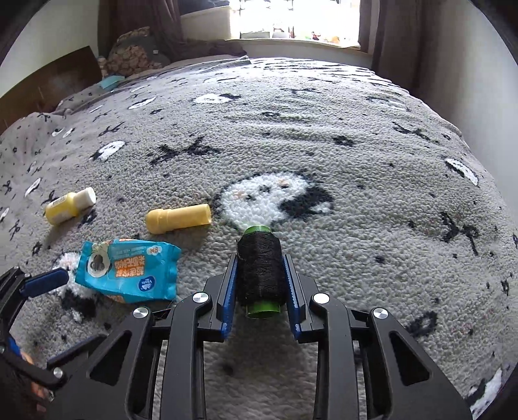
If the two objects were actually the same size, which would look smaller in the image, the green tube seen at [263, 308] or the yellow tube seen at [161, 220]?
the yellow tube
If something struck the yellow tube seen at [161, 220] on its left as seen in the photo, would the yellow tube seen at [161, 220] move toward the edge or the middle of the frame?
the middle
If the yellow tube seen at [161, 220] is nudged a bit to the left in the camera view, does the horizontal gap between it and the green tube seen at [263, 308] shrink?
no
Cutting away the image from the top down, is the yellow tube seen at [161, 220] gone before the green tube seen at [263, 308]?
yes
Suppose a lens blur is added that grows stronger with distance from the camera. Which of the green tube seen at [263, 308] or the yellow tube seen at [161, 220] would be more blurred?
the yellow tube
